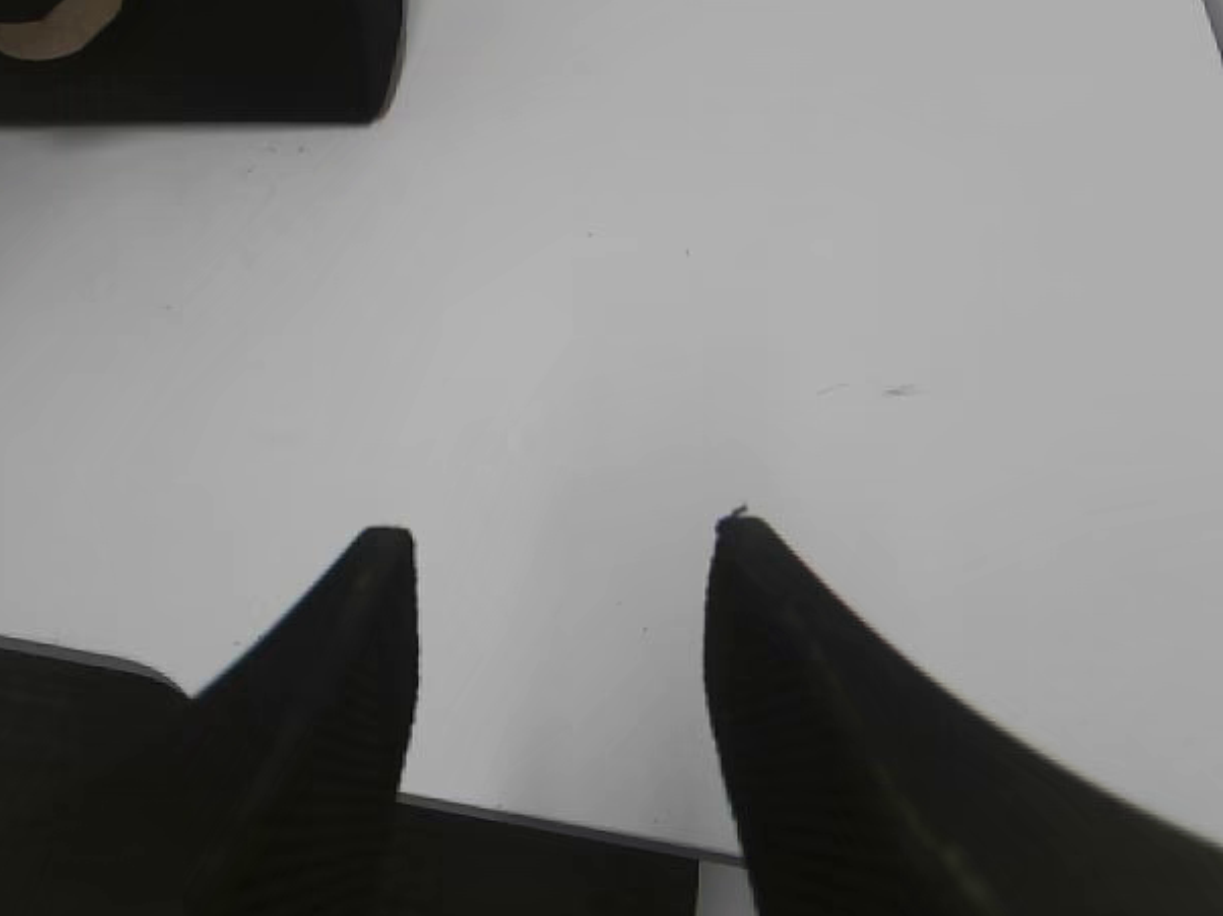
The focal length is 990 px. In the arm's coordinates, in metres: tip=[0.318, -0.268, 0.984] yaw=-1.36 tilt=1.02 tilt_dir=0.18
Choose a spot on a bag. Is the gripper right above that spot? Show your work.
Bag: at (230, 37)
Going straight down, the gripper lands at: (522, 878)
Error right in the image ≈ -0.125 m
Error up in the image ≈ 0.314 m
Image right, in the arm's axes = (cos(yaw), sin(yaw)) = (cos(-1.36), sin(-1.36)) = (0.209, -0.978)
Image up, in the arm's axes = (-sin(yaw), cos(yaw)) = (0.978, 0.209)
Move = error right · image right + error up · image up = -0.125 · (0.209, -0.978) + 0.314 · (0.978, 0.209) = (0.281, 0.188) m
Target = tip + move = (0.318, -0.268) + (0.281, 0.188) = (0.599, -0.080) m
Length of the move = √(0.281² + 0.188²) = 0.338 m
Lined up (within 0.02 m)? 0.338 ≥ 0.02, so no
